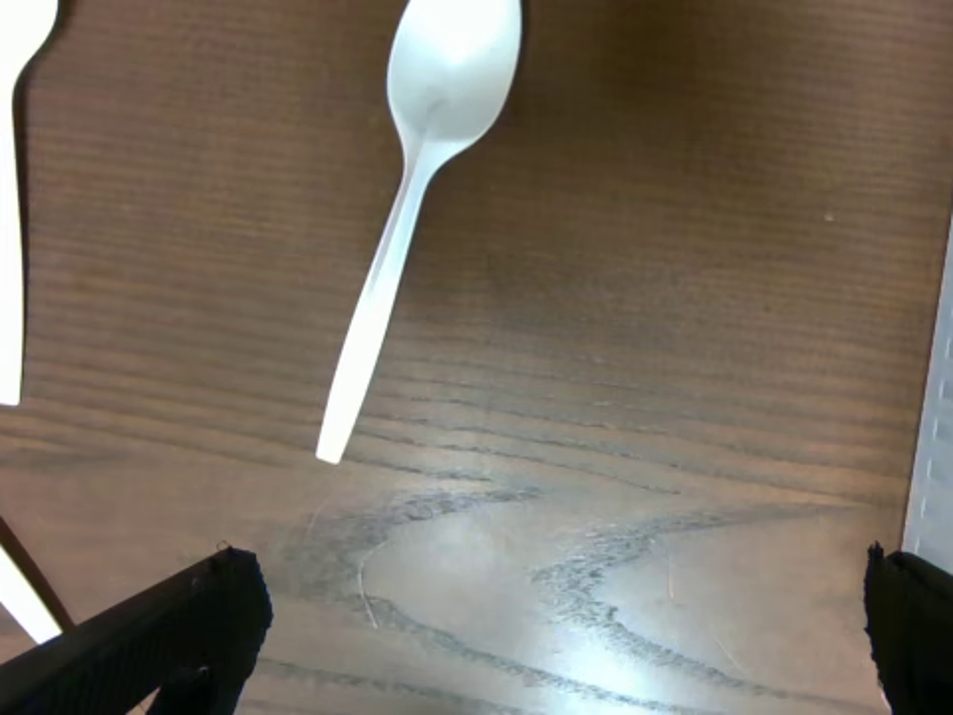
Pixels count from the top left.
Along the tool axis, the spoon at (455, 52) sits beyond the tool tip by 6 inches.
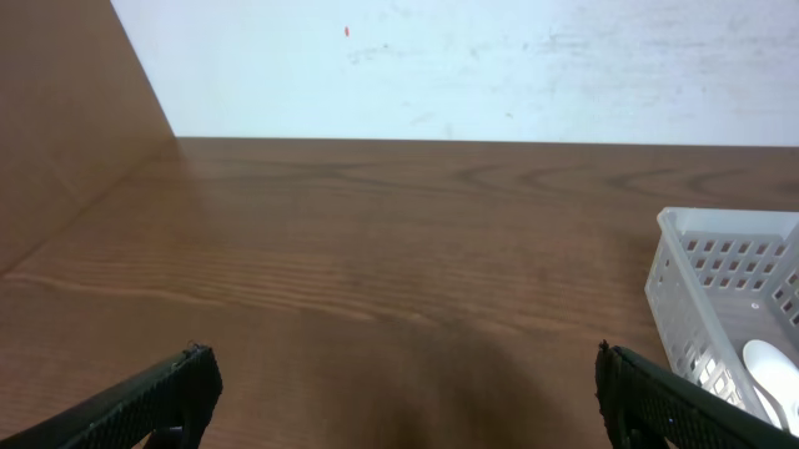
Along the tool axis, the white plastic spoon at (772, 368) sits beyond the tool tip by 6 inches.
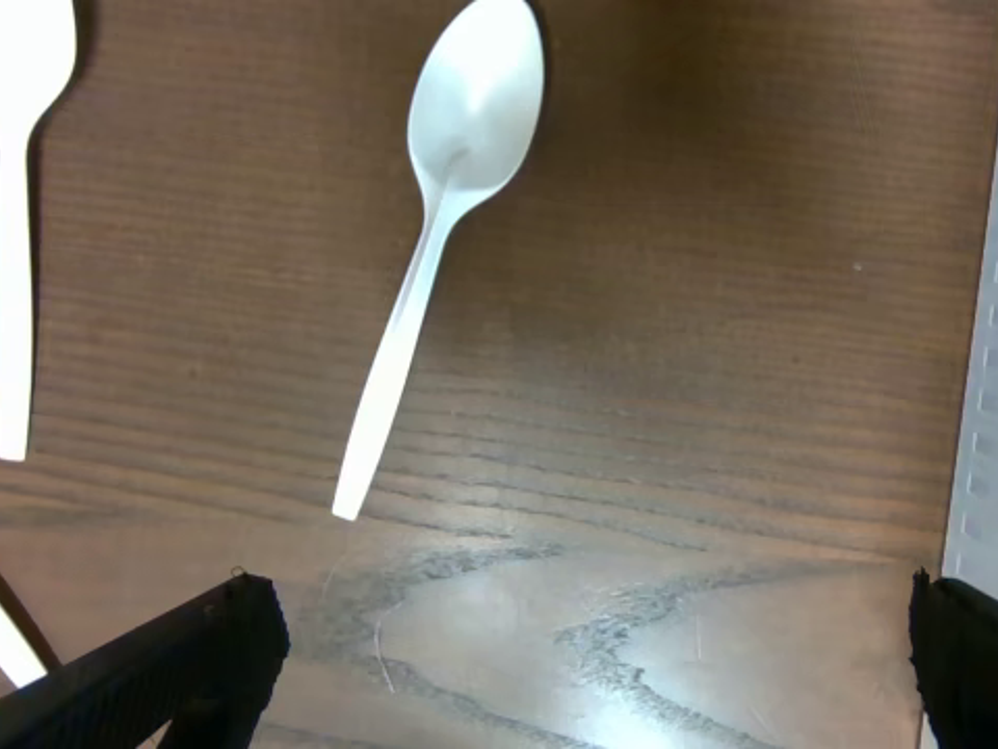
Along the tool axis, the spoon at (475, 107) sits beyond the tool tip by 6 inches.
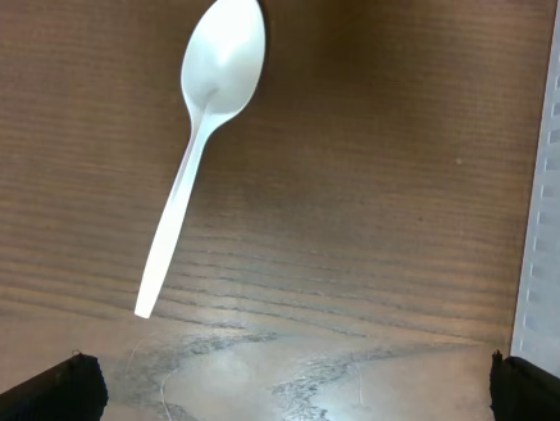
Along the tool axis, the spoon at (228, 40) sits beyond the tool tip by 6 inches.
